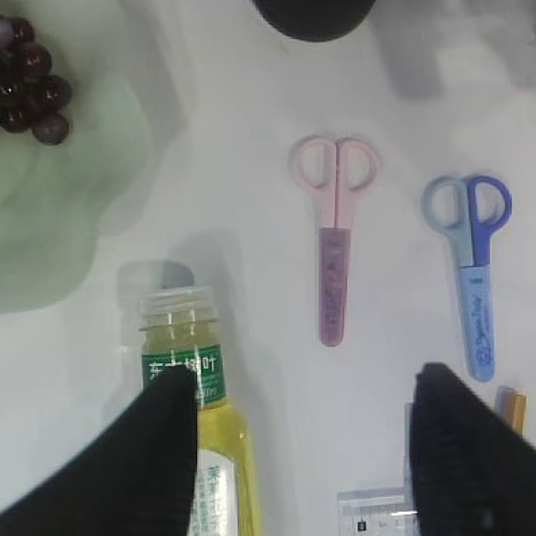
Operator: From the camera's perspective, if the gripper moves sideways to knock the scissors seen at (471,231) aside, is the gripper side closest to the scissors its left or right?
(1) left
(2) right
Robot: 2
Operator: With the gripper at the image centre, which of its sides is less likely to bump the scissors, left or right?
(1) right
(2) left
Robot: 2
